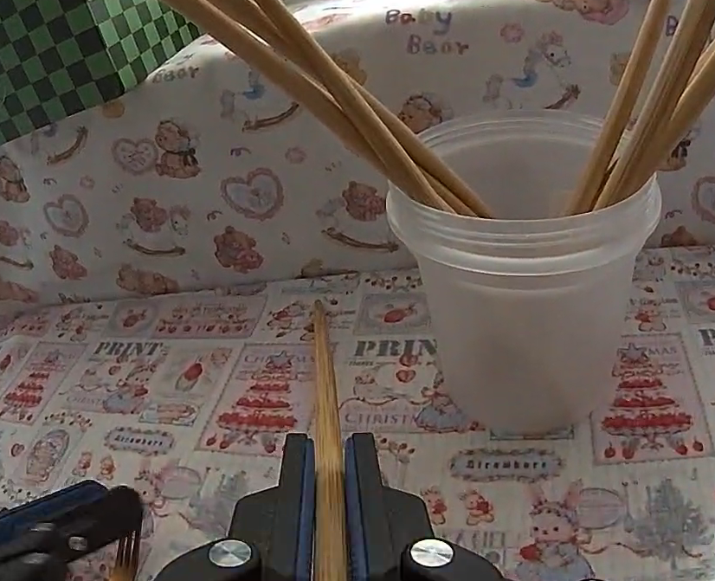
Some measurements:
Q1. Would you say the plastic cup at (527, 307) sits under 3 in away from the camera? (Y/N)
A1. N.

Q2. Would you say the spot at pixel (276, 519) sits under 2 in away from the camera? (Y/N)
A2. N.

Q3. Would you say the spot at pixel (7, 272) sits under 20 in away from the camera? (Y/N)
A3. Y.

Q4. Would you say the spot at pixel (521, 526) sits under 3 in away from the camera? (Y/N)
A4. N.

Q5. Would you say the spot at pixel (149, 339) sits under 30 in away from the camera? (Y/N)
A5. Y.

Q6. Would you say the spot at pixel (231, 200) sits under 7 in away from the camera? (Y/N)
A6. N.

